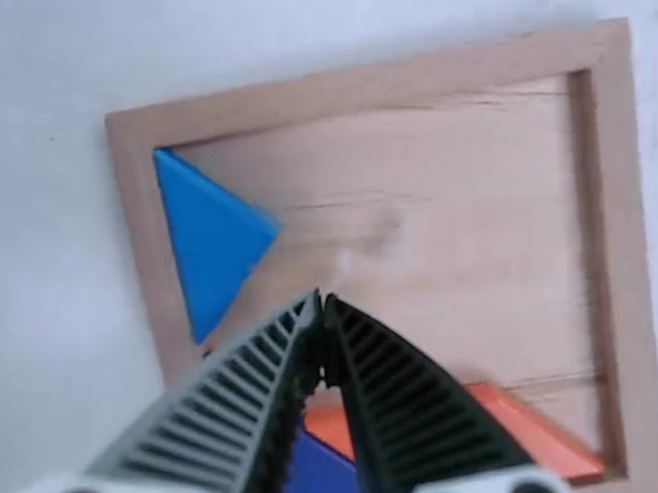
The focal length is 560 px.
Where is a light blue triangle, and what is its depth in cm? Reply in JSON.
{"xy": [221, 235], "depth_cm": 13.9}
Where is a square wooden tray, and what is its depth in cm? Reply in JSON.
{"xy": [455, 188], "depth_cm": 13.9}
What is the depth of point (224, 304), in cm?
14.3
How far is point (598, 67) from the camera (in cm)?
13.3
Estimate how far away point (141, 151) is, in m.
0.139
